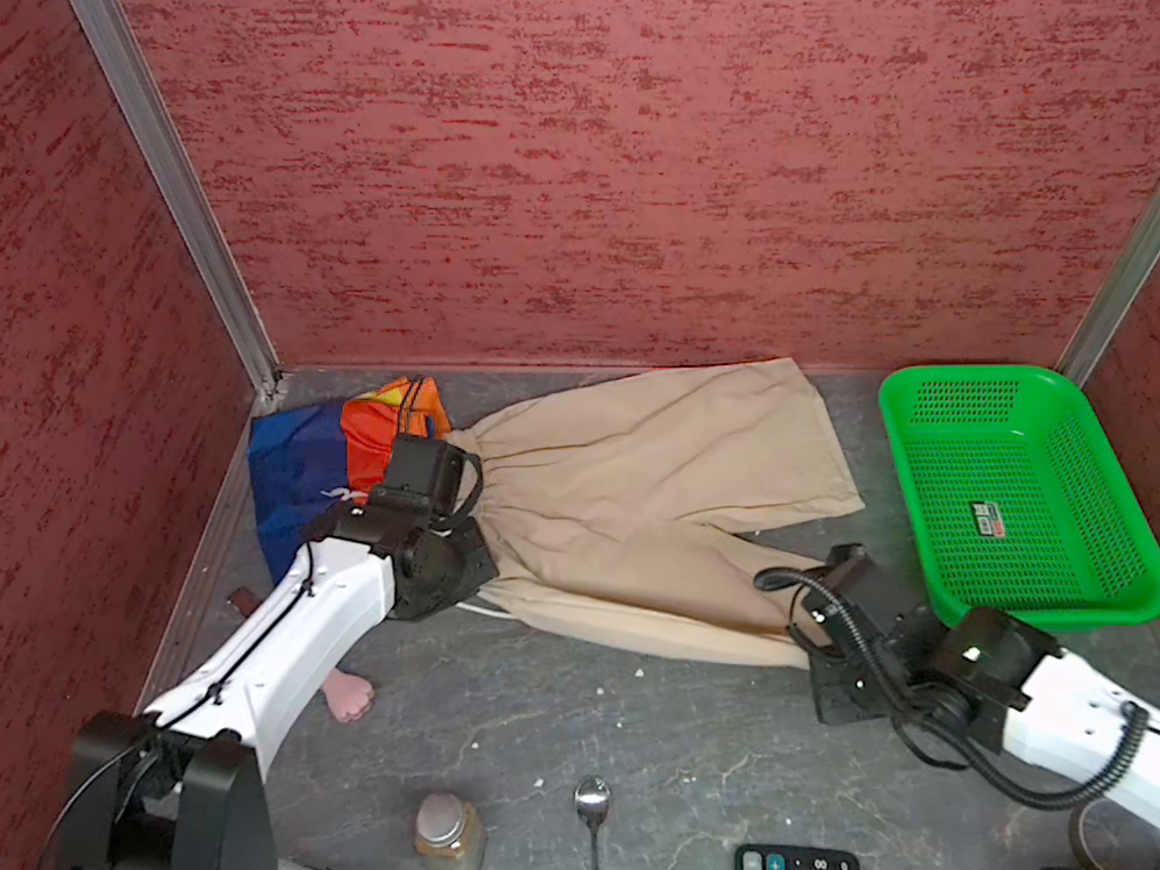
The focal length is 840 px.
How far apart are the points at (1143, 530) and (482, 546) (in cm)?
74.1
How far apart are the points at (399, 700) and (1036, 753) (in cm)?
64.3
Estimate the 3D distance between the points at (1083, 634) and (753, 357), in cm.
56.8
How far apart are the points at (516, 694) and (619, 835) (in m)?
0.185
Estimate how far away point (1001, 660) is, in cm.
54.0
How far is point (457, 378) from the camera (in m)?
1.229
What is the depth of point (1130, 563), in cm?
96.1
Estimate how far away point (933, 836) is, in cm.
83.5
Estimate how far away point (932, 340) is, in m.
1.238
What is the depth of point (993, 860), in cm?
82.2
